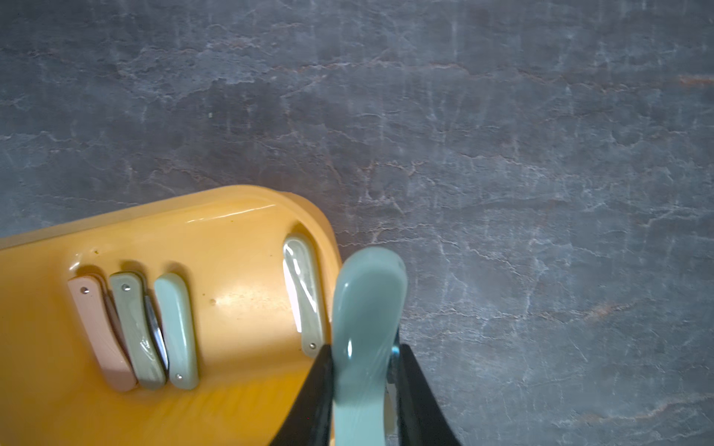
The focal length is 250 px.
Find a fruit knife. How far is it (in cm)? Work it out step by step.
Position in the image: (367, 327)
Edge pixels: (332, 342), (391, 351)
Apparent span = √((391 − 332)² + (351 − 342)²) = 60 px
Real span ≈ 2.0 cm
Distance from the camera = focal length × real span ÷ apparent span = 250 × 2.0 ÷ 60 = 8.3 cm
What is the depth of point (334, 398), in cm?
7.6
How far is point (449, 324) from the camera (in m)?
0.21
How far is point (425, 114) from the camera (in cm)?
18.0
